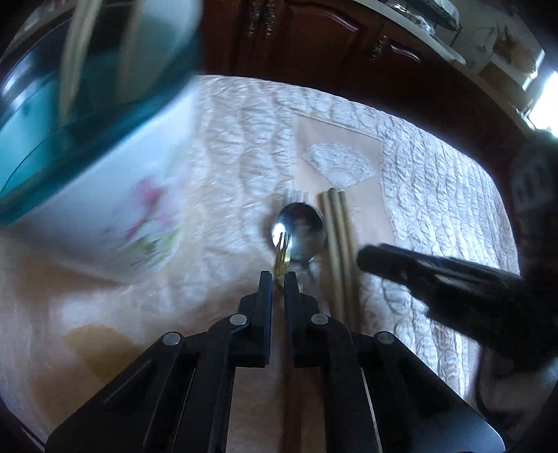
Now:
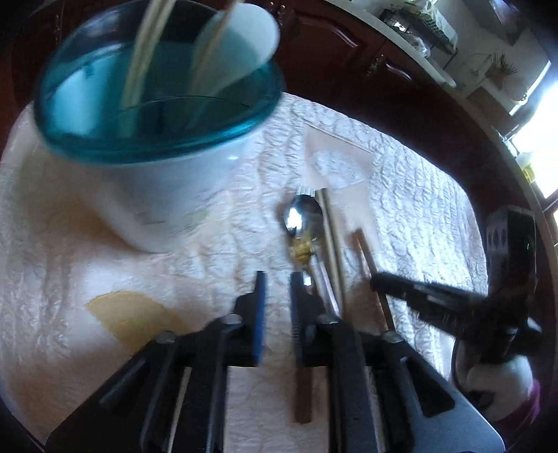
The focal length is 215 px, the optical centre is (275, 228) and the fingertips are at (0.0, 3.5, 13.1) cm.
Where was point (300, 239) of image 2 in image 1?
[289, 260]
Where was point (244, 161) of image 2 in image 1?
[223, 168]
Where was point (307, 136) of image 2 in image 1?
[298, 127]
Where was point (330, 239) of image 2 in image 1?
[336, 254]
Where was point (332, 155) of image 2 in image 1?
[332, 147]
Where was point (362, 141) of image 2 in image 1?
[368, 127]
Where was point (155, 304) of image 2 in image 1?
[125, 339]
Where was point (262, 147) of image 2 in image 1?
[242, 148]
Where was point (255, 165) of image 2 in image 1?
[236, 171]
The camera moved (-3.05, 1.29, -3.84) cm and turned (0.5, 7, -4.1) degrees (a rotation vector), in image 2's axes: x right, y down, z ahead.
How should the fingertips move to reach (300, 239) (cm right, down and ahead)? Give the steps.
In image 1: (289, 260)
Lens distortion: small
Corrected for the turn = (289, 260) rotated by (-0.5, -7, 4.1) degrees = (260, 262)
Disparity in x = 260 - 300 = -40 px
Pixels from centre = 260 - 275 = -15 px
Depth = (focal length · move right - pixels from centre · move ahead) / disparity = (215 · (-3.05) - (-15) · (-3.84)) / (-40) = (-655.75 - 57.6) / (-40) = -713.35 / (-40) = 17.8 cm
Right of the camera = (x - centre x) · depth / focal length = (300 - 275) · 17.8 / 215 = 2.1 cm
Down from the camera = (y - centre y) · depth / focal length = (239 - 228) · 17.8 / 215 = 0.9 cm
From the fingertips = (right, down, depth) - fingertips = (2.1, 0.9, 17.8) - (0.0, 3.5, 13.1) = (2.1, -2.6, 4.7) cm
Between the fingers? no
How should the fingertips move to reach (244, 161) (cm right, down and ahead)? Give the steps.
In image 1: (223, 168)
Lens distortion: small
Corrected for the turn = (223, 168) rotated by (-0.5, -7, 4.1) degrees = (199, 163)
Disparity in x = 199 - 244 = -45 px
Pixels from centre = 199 - 275 = -76 px
Depth = (focal length · move right - pixels from centre · move ahead) / disparity = (215 · (-3.05) - (-76) · (-3.84)) / (-45) = (-655.75 - 291.84) / (-45) = -947.59 / (-45) = 21.1 cm
Right of the camera ≈ -3.2 cm
Down from the camera ≈ -6.8 cm
From the fingertips = (right, down, depth) - fingertips = (-3.2, -6.8, 21.1) - (0.0, 3.5, 13.1) = (-3.2, -10.3, 8.0) cm
Between the fingers? no
